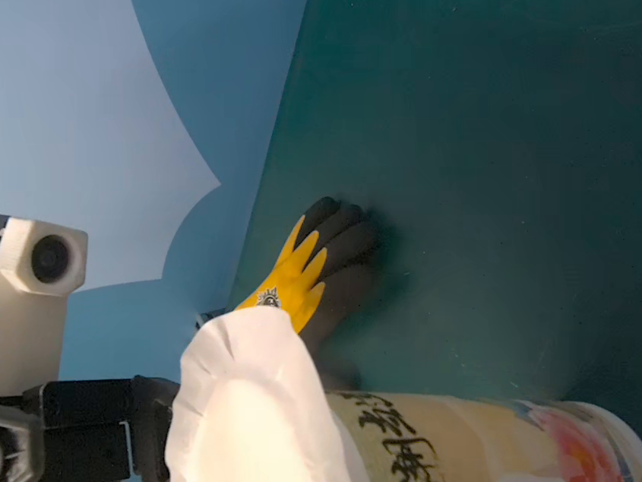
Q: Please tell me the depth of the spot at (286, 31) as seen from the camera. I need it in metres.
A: 0.517 m.
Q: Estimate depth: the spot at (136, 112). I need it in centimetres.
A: 49.3 cm.
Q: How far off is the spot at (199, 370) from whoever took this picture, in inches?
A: 5.7 in.
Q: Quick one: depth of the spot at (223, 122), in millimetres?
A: 532 mm.
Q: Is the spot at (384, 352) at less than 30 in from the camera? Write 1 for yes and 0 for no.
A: 1
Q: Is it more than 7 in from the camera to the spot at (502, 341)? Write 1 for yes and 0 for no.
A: 1
